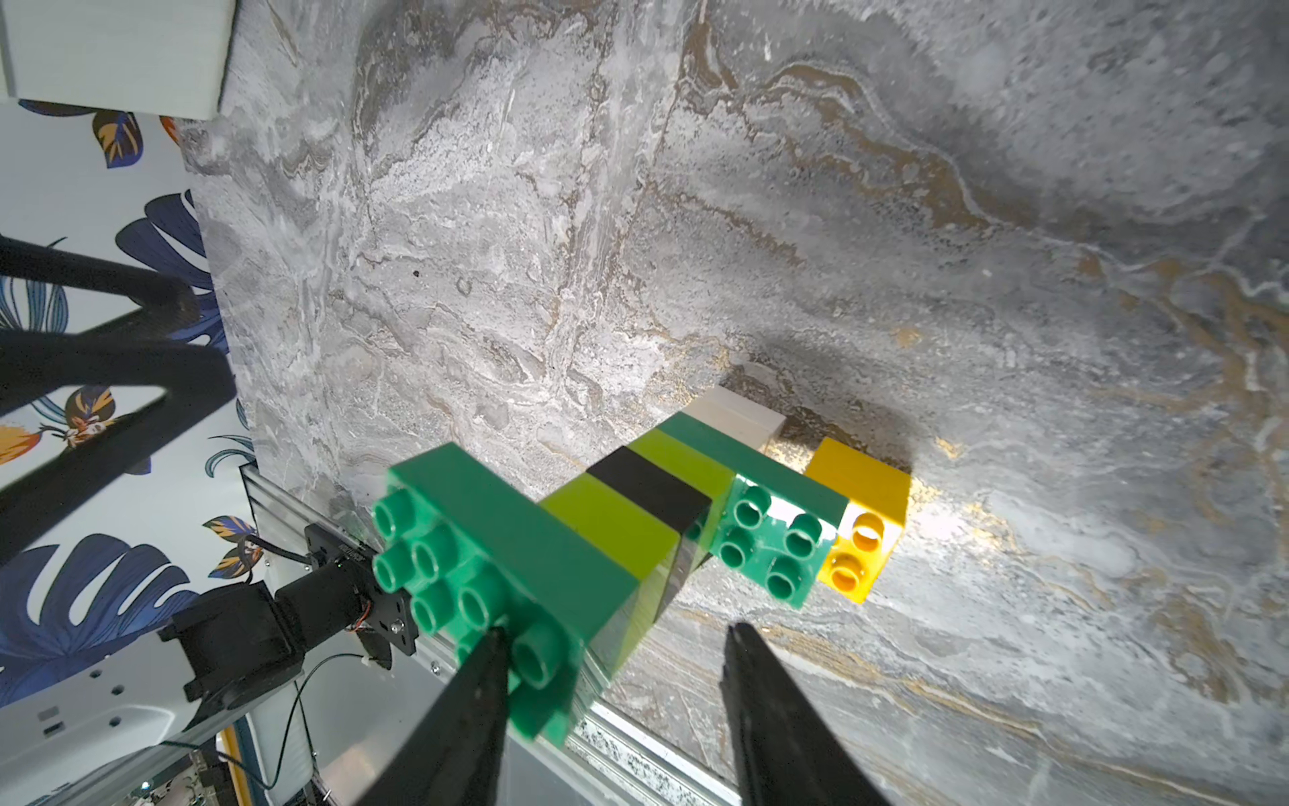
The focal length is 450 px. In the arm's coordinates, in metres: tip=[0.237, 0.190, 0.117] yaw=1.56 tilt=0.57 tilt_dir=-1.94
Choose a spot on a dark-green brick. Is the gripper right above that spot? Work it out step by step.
Dark-green brick: pixel (487, 529)
Where the gripper would land: (628, 650)
Error right in the picture ≈ -0.025 m
Error up in the picture ≈ 0.026 m
Picture right, in the arm's axes = (cos(yaw), sin(yaw)) = (cos(1.56), sin(1.56)) = (0.011, 1.000)
Picture up, in the arm's axes = (-sin(yaw), cos(yaw)) = (-1.000, 0.011)
Move = error right × picture right + error up × picture up = -0.025 × (0.011, 1.000) + 0.026 × (-1.000, 0.011) = (-0.026, -0.025) m
New position = tip + move = (0.237, 0.190) + (-0.026, -0.025) = (0.211, 0.165) m
Distance to move = √((-0.026)² + (-0.025)²) = 0.036 m
Lined up (within 0.02 m)? 0.036 ≥ 0.02, so no
